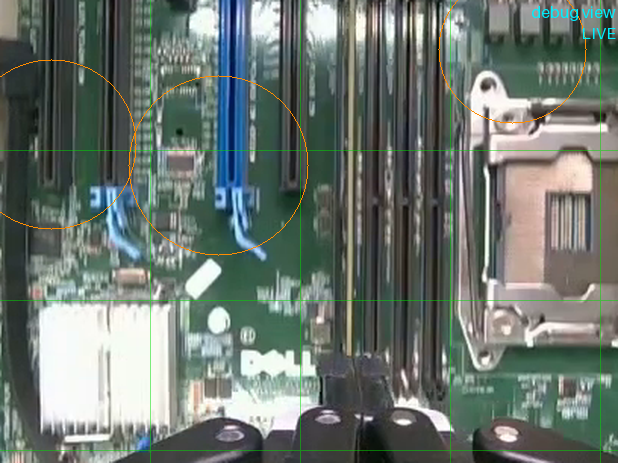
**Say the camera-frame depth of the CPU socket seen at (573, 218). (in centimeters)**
20.4 cm

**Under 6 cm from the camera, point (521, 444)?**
no

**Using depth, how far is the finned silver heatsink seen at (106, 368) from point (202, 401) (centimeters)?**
3.5 cm

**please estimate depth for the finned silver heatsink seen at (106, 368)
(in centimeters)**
20.5 cm

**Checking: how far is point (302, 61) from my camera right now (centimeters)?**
20.3 cm

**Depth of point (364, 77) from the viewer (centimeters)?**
20.3 cm

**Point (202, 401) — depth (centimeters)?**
21.4 cm

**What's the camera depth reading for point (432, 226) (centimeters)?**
20.5 cm

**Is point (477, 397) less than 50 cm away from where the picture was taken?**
yes

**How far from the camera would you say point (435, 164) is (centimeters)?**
20.5 cm

